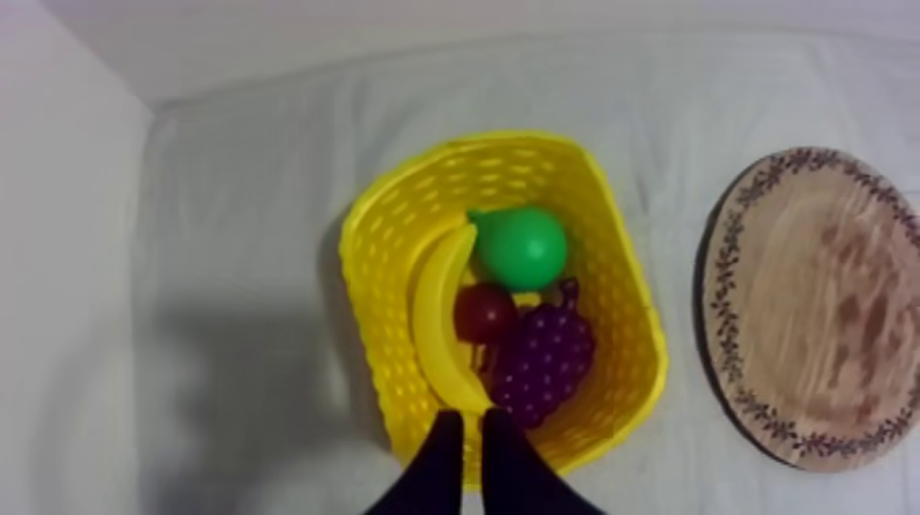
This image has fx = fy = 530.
Q: Would the green pear @ (522, 247) go between two walls 4.5 cm apart?
A: No.
Q: What's the camera's distance to the curved yellow toy banana @ (445, 322), in centimetres? Digits only.
A: 41
Q: The green pear @ (522, 247) from the yellow woven basket @ (601, 206), distance, in centimetres? Digits only.
A: 7
